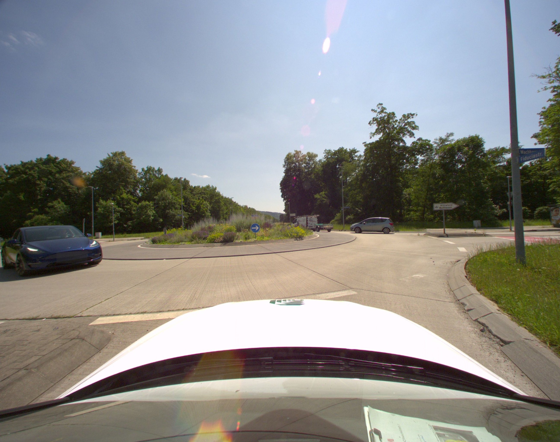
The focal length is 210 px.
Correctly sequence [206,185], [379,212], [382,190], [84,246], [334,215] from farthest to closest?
[206,185] → [334,215] → [379,212] → [382,190] → [84,246]

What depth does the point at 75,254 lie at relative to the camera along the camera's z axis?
289 inches

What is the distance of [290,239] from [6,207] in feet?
181

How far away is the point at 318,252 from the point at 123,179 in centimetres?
5275

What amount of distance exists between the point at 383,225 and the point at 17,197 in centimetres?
6196

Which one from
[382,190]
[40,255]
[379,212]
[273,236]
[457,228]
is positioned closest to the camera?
[40,255]

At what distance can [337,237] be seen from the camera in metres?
15.6

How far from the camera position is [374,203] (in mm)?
37509

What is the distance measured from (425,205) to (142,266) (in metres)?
38.2

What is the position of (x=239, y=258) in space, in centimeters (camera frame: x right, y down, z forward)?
(-174, 150, 815)

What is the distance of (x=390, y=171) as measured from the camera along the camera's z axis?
3398 cm

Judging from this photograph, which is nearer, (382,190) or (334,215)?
(382,190)

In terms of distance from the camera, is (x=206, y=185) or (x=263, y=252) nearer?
(x=263, y=252)

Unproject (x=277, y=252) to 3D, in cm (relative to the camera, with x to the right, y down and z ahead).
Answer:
(-27, 144, 928)

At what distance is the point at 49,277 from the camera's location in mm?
6455

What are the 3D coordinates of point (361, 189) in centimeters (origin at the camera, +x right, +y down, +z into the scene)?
(1427, -542, 3832)

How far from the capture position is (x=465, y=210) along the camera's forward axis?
2991 centimetres

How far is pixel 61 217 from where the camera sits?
38.8 metres

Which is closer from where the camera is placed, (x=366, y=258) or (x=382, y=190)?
(x=366, y=258)

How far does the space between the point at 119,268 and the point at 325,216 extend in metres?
48.0

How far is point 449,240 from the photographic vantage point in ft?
41.2

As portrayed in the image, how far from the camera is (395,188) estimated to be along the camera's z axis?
106ft

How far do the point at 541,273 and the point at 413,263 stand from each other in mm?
2608
